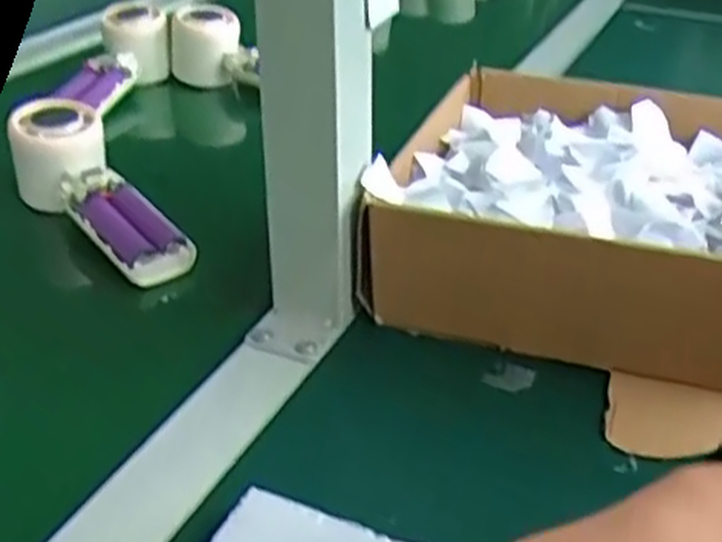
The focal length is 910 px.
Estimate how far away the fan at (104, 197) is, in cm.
56.1
